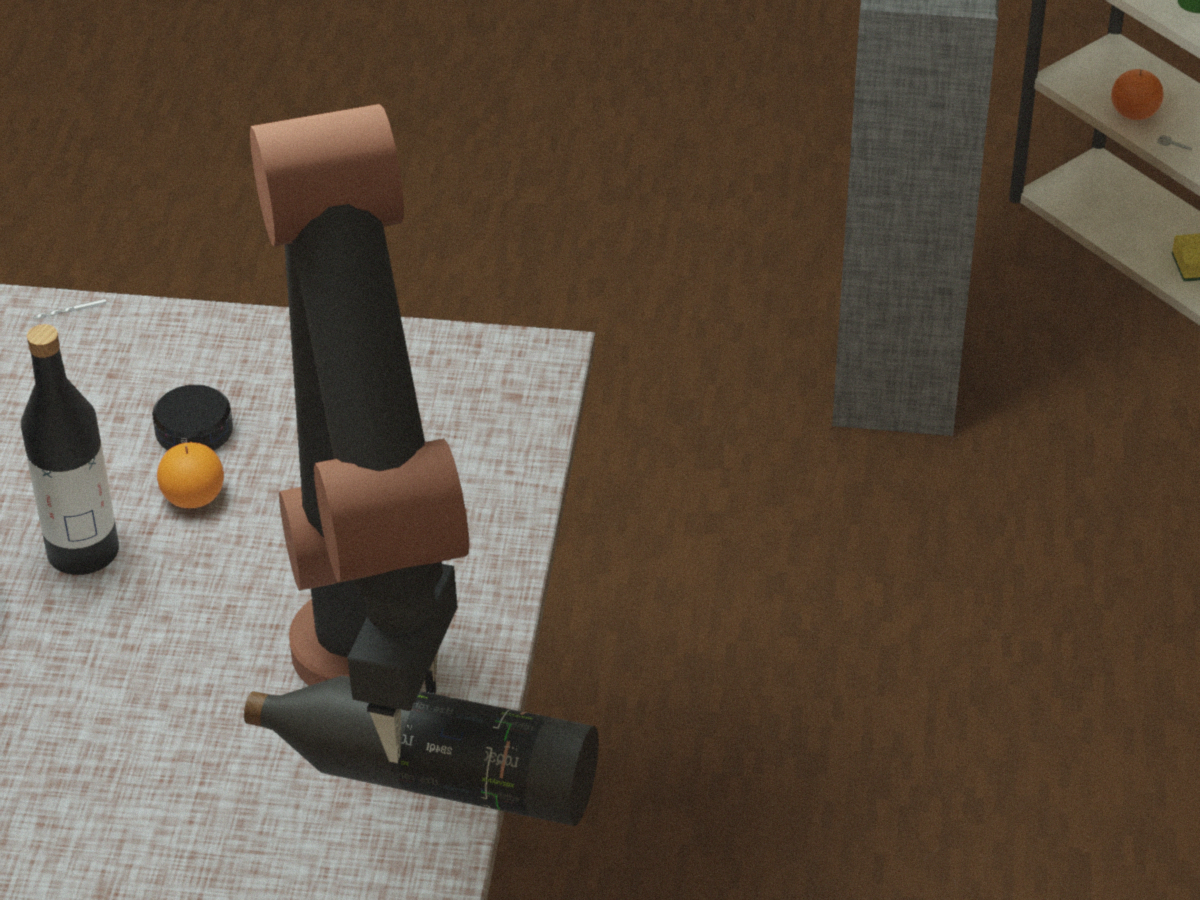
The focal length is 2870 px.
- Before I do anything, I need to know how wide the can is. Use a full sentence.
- To grasp the can, the gripper must open about 0.09 m.
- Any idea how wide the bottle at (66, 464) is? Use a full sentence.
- To grasp the bottle at (66, 464), the gripper must open about 0.07 m.
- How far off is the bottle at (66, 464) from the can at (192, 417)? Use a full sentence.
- The real-world distance between the can at (192, 417) and the bottle at (66, 464) is approximately 0.25 m.
